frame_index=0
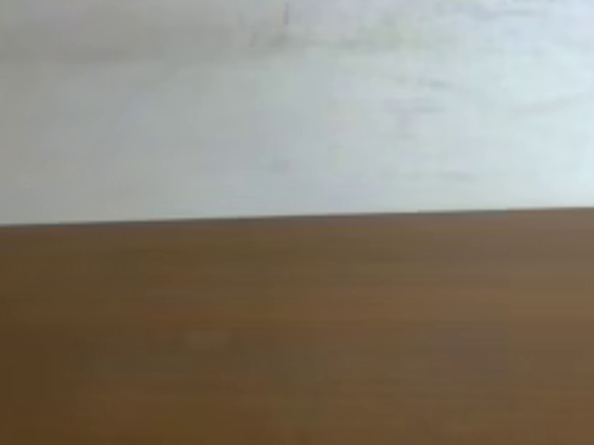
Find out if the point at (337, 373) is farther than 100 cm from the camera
no
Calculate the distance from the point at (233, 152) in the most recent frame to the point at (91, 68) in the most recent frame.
The estimated distance from the point at (91, 68) in the most recent frame to the point at (233, 152) in the most recent frame is 11.3 cm.
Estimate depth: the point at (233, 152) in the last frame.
The range from the camera to the point at (233, 152) in the last frame is 65.1 cm.
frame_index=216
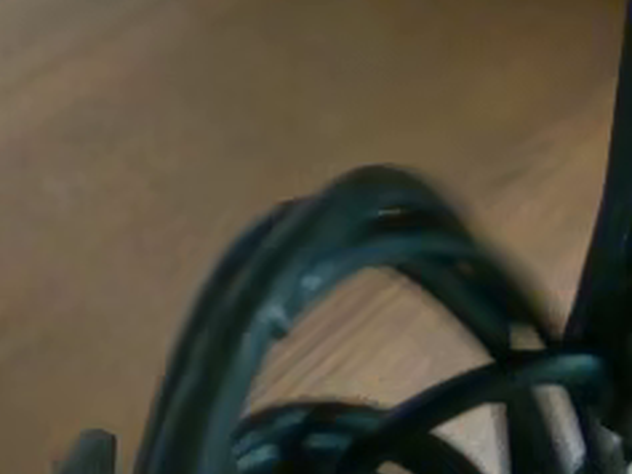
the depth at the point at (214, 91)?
The range from the camera to the point at (214, 91) is 67.8 cm.
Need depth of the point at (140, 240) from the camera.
The range from the camera to the point at (140, 240) is 57.8 cm.
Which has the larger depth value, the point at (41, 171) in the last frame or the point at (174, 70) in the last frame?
From the camera's viewpoint, the farther of the point at (41, 171) in the last frame and the point at (174, 70) in the last frame is the point at (174, 70) in the last frame.
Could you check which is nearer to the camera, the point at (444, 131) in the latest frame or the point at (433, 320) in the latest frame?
In the depth comparison of the point at (444, 131) in the latest frame and the point at (433, 320) in the latest frame, the closer one is the point at (433, 320) in the latest frame.
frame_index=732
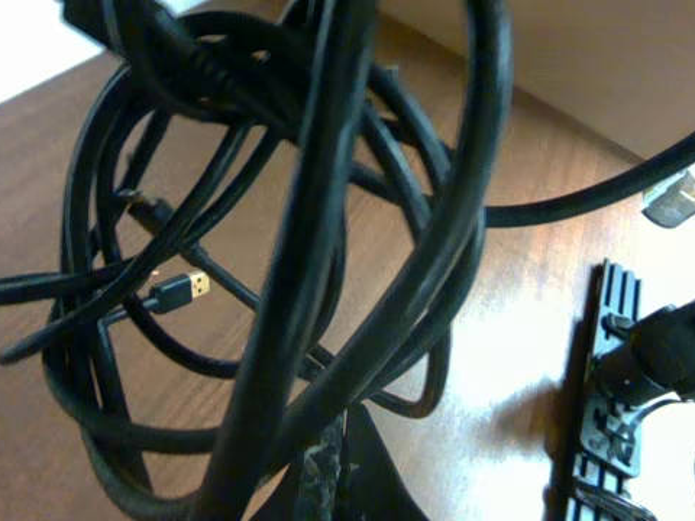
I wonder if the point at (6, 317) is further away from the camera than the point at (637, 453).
no
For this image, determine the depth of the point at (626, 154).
Judging by eye, the point at (626, 154) is 87.9 cm from the camera.
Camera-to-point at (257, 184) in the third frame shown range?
In camera coordinates, the point at (257, 184) in the third frame shown has a depth of 58.5 cm.
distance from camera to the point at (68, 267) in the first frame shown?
The camera sees the point at (68, 267) in the first frame shown at a depth of 62.6 cm.
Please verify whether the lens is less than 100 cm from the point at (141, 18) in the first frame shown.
yes
